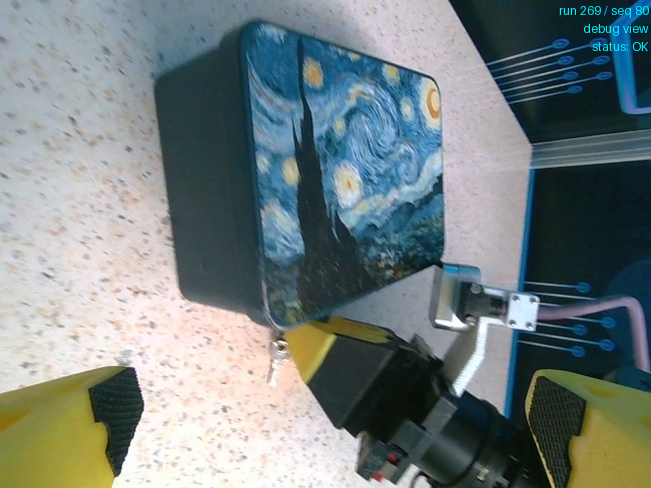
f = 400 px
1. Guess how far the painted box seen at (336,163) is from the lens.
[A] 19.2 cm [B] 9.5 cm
[A] 19.2 cm
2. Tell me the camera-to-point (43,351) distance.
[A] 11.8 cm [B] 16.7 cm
[B] 16.7 cm
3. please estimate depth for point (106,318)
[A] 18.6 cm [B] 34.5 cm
[A] 18.6 cm
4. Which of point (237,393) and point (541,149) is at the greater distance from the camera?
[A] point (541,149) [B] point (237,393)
[A] point (541,149)
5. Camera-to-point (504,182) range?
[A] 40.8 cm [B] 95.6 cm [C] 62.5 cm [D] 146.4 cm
[C] 62.5 cm
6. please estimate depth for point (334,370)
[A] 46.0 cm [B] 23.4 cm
[B] 23.4 cm
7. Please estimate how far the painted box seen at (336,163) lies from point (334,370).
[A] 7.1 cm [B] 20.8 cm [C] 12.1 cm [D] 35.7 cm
[C] 12.1 cm
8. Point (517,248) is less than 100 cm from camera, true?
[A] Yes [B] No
[A] Yes
